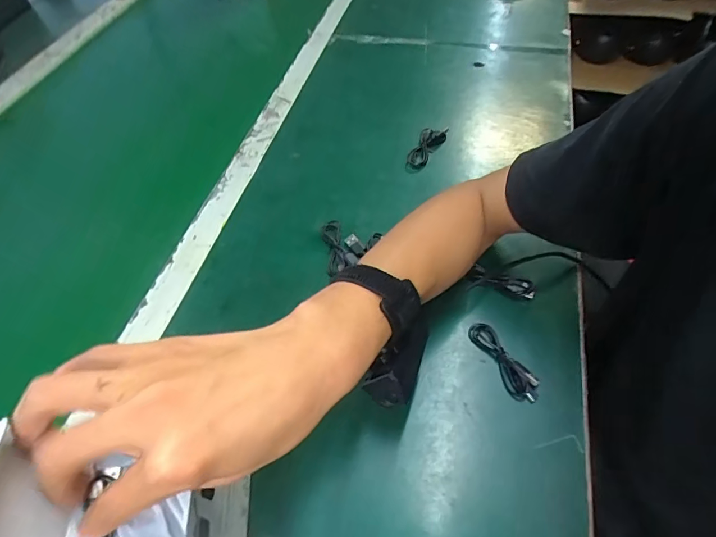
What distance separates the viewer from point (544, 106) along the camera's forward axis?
1.915 feet

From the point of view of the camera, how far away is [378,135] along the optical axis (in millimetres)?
572

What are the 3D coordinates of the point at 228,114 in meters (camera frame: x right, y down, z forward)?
(-0.400, -0.483, 1.388)

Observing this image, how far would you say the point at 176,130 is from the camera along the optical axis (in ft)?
3.63

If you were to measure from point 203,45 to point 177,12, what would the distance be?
0.309ft

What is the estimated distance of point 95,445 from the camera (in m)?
0.20

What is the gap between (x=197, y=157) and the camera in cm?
114.0

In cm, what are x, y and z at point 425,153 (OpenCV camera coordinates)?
(8.6, -14.4, 53.6)

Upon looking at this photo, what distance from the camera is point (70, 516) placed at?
0.796 ft

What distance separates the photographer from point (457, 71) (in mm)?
655

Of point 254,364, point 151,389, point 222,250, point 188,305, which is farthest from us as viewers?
point 222,250

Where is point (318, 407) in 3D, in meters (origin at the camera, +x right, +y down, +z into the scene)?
(-0.021, 0.077, 0.241)

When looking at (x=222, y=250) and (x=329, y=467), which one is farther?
(x=222, y=250)

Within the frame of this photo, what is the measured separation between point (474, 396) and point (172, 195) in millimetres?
948

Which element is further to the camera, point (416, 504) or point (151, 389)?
point (416, 504)

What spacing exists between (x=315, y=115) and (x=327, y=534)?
503 millimetres

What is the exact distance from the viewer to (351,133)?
569mm

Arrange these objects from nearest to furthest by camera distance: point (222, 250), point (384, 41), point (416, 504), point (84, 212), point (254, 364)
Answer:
1. point (254, 364)
2. point (416, 504)
3. point (222, 250)
4. point (384, 41)
5. point (84, 212)

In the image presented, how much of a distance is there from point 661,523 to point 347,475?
22.8 cm

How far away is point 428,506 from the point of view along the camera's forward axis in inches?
12.77

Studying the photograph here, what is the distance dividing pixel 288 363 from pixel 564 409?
0.822 ft

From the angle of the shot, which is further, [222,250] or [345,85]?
[345,85]

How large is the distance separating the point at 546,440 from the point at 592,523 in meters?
0.06
